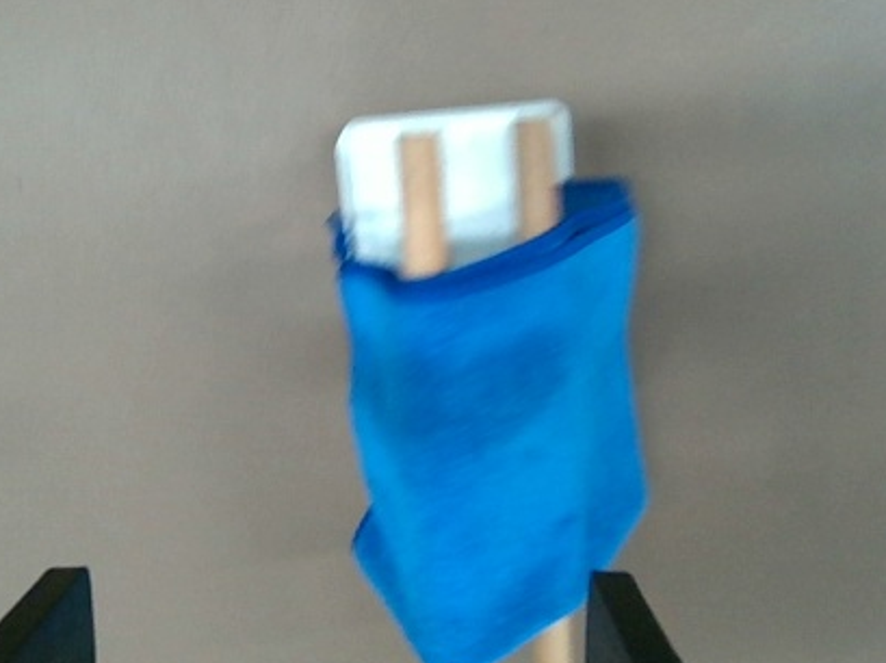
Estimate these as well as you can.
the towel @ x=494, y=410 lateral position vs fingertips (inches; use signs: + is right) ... 2
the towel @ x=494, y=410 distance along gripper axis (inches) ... 5
